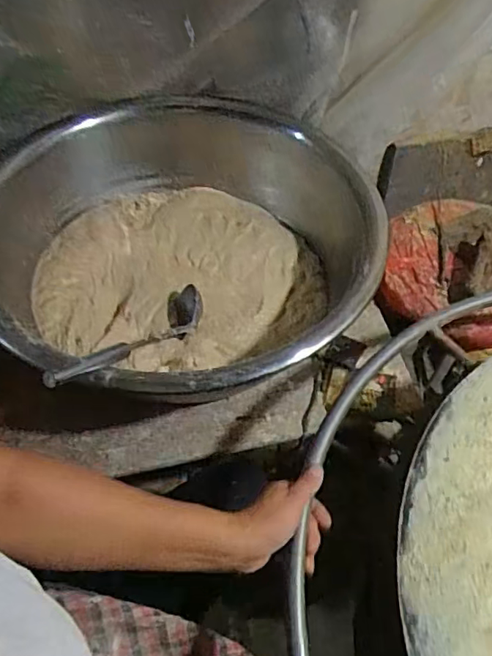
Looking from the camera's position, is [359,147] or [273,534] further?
[359,147]

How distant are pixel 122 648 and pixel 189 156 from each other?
2.703 feet

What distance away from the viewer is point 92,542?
1.451 ft

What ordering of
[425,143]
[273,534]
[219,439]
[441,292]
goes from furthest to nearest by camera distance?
1. [425,143]
2. [441,292]
3. [219,439]
4. [273,534]

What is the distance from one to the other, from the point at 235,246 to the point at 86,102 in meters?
0.354

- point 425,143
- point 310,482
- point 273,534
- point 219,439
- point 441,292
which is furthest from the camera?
point 425,143

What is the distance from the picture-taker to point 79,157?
1038mm

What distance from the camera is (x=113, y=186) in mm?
1071

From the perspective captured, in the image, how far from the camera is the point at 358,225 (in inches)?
37.55

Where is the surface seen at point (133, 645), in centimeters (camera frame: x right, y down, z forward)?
(-11.4, 32.3, 55.3)

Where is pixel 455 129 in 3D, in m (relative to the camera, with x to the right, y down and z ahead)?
(0.421, -0.396, 1.107)

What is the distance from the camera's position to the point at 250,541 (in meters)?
0.482

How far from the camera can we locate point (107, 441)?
0.789 meters

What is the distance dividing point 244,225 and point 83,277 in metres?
0.293

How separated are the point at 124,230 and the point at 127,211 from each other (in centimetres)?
6.2

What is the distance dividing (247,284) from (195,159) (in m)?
0.291

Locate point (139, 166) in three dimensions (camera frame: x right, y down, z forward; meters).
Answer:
(-0.196, -0.299, 1.063)

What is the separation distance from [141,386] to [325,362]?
1.095 feet

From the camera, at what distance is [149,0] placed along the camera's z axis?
0.867 meters

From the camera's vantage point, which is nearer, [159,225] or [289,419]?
[289,419]

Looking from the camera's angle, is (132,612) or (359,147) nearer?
(132,612)

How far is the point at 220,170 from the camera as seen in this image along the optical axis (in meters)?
1.070

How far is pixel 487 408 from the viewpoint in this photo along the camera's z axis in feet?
1.898
